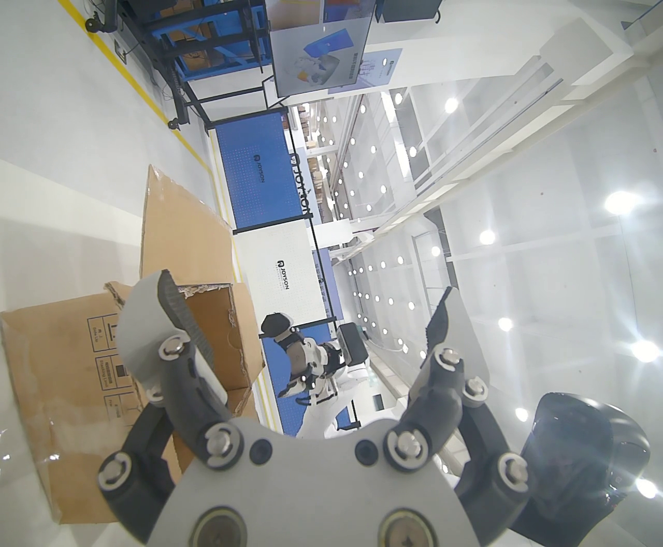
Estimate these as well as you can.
Query: i need the depth for the point at (512, 406)
A: 7.46 metres
B: 14.10 metres
C: 3.95 metres
D: 2.09 metres
Result: C
Query: distance camera the point at (312, 233)
A: 1.18 metres
B: 1.97 metres
C: 3.31 metres
D: 5.55 metres
Result: C
Query: Distance of the point at (267, 389) from the lens?
A: 3.25 metres
B: 6.61 metres
Result: A
Query: Depth estimate for the point at (282, 254), please.
A: 3.24 metres
B: 1.55 metres
Result: A
Query: The point at (562, 222) closer than the point at (358, 12)?
A: Yes
B: No
Result: B
